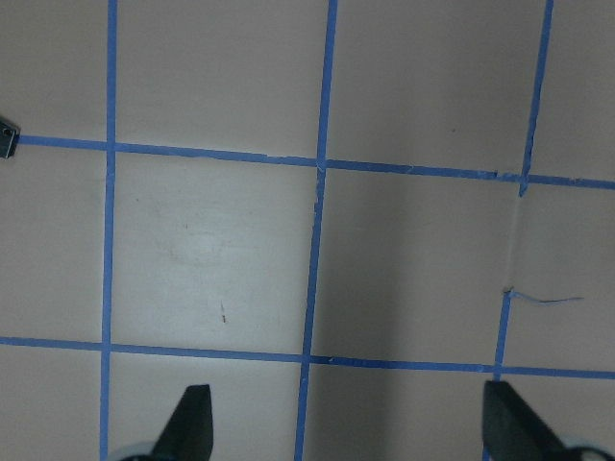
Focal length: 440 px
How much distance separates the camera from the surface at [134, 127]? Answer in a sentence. The z-distance from the camera to the surface at [134, 127] is 50.3 centimeters.
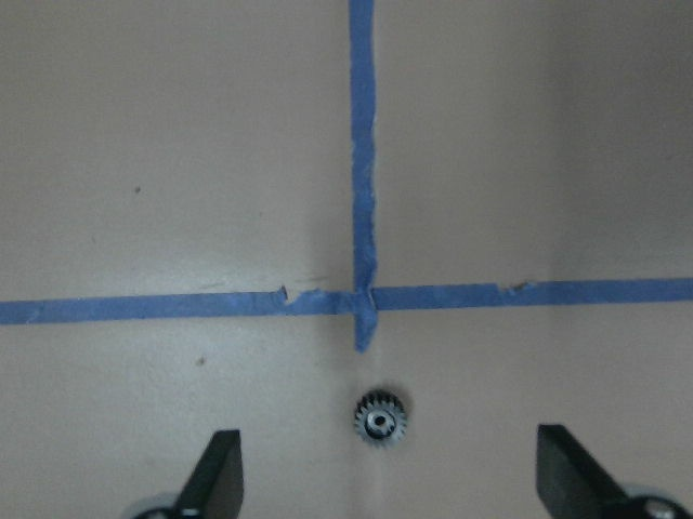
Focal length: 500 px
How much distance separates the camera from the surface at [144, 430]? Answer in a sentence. The z-distance from the camera to the surface at [144, 430] is 21.7 centimeters.
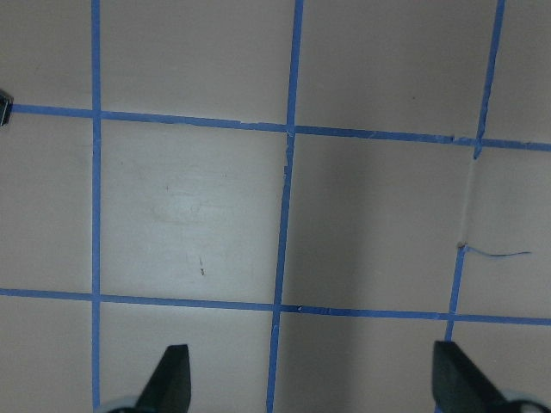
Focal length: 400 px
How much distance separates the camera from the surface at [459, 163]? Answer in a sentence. The z-distance from the camera to the surface at [459, 163] is 51.5 centimeters.
